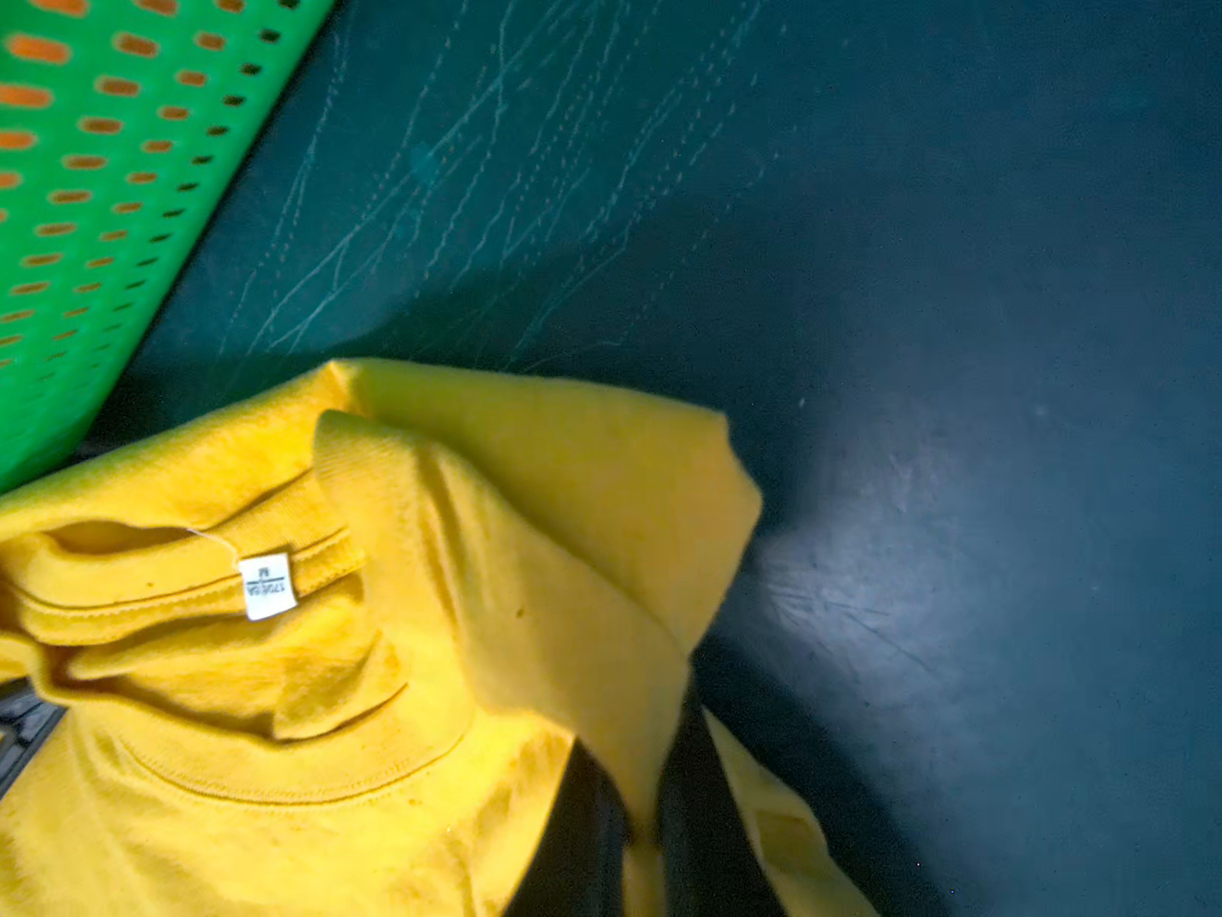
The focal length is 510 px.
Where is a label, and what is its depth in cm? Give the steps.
Pixel: (266, 571)
Edges: (261, 556), (273, 614)
Span in pixels = √((273 − 261)² + (614 − 556)²) = 59 px
Real span ≈ 1.7 cm
Depth = focal length × real span / span in pixels = 510 × 1.7 / 59 = 14.7 cm
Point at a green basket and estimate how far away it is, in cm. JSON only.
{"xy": [73, 116], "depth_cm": 8.8}
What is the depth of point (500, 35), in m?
0.11
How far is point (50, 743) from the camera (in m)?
0.19
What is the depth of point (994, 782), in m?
0.12
